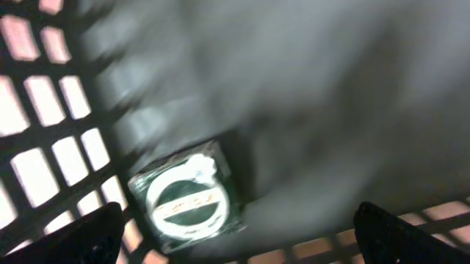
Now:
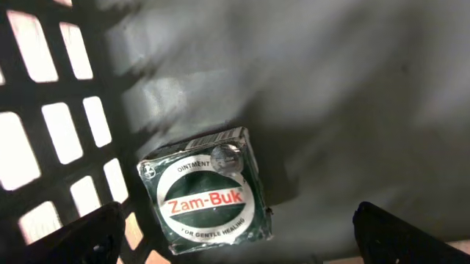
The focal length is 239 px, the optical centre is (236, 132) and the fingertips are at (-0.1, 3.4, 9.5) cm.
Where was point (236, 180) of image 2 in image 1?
[210, 184]
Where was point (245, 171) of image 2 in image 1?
[217, 176]
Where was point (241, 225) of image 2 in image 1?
[218, 220]
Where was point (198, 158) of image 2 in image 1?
[178, 169]
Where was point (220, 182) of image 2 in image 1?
[198, 187]
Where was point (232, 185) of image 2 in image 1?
[207, 188]
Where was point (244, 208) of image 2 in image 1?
[218, 207]
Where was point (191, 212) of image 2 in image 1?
[177, 214]
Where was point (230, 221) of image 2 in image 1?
[209, 218]
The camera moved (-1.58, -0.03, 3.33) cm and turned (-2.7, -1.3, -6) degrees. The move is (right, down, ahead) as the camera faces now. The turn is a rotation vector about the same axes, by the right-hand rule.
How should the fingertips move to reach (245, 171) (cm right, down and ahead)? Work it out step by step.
Match in image 1: (217, 176)
Lens distortion: small
With the camera's turn undone = (217, 176) rotated by (2.7, 1.3, 6) degrees = (219, 162)
Parallax in x = 219 - 245 = -26 px
Pixels from centre = 219 - 236 = -17 px
Depth = (focal length × move right - pixels from centre × move ahead) / parallax = (239 × (-1.58) - (-17) × 3.33) / (-26) = (-377.62 - (-56.61)) / (-26) = -321.01 / (-26) = 12.3 cm
Right of the camera = (x - centre x) × depth / focal length = (245 - 236) × 12.3 / 239 = 0.5 cm
Down from the camera = (y - centre y) × depth / focal length = (171 - 132) × 12.3 / 239 = 2.0 cm
Offset = (right, down, depth) - fingertips = (0.5, 2.0, 12.3) - (-0.1, 3.4, 9.5) = (0.6, -1.4, 2.8) cm
If I closed now, would that point be between the fingertips? no
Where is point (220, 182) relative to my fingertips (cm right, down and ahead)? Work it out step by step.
Match in image 1: (198, 187)
Lens distortion: small
With the camera's turn undone = (198, 187) rotated by (2.7, 1.3, 6) degrees = (199, 171)
Parallax in x = 199 - 220 = -21 px
Pixels from centre = 199 - 236 = -37 px
Depth = (focal length × move right - pixels from centre × move ahead) / parallax = (239 × (-1.58) - (-37) × 3.33) / (-21) = (-377.62 - (-123.21)) / (-21) = -254.41 / (-21) = 12.1 cm
Right of the camera = (x - centre x) × depth / focal length = (220 - 236) × 12.1 / 239 = -0.8 cm
Down from the camera = (y - centre y) × depth / focal length = (182 - 132) × 12.1 / 239 = 2.5 cm
Offset = (right, down, depth) - fingertips = (-0.8, 2.5, 12.1) - (-0.1, 3.4, 9.5) = (-0.7, -0.9, 2.6) cm
If I closed now, would that point be between the fingertips? no
